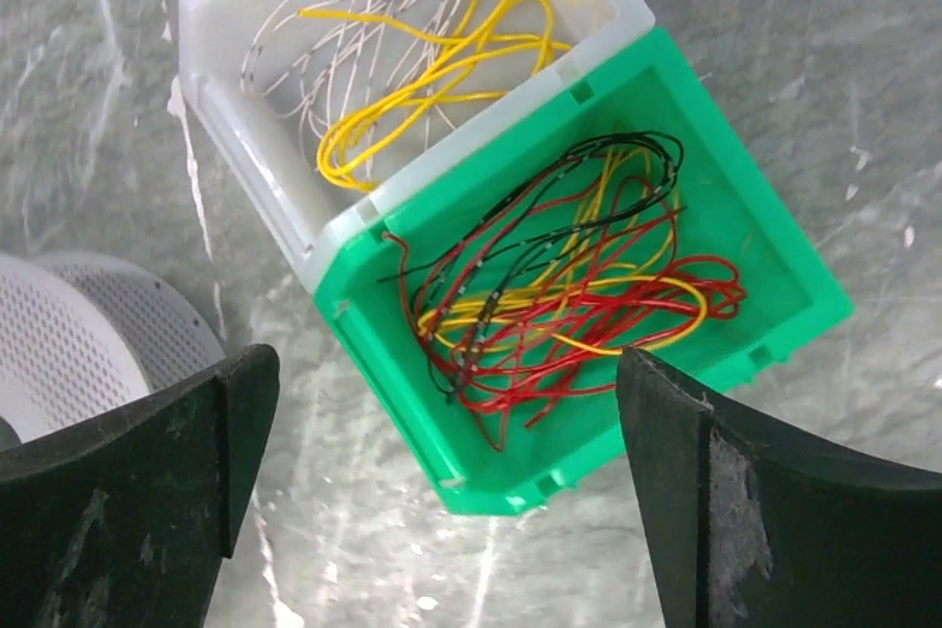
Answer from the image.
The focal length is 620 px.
- Suppose a toy car drives from the grey perforated spool disc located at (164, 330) straight to the photo's left side. Does it have to cross the middle of the photo?
- No
- Which side should I shove the grey perforated spool disc from, left or right, so it slides out of the frame across the more distant side edge?
- Left
